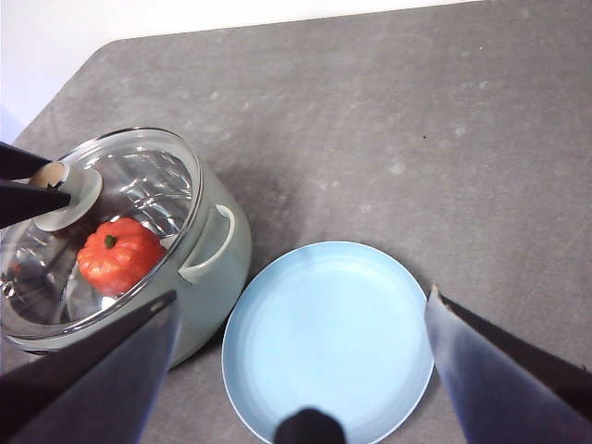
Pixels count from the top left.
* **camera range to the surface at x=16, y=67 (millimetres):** 952
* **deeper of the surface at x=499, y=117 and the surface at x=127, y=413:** surface at x=499, y=117
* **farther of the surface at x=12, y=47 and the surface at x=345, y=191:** surface at x=12, y=47
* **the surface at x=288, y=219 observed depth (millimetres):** 507
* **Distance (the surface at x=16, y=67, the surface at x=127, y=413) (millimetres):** 1125
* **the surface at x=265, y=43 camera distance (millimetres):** 761
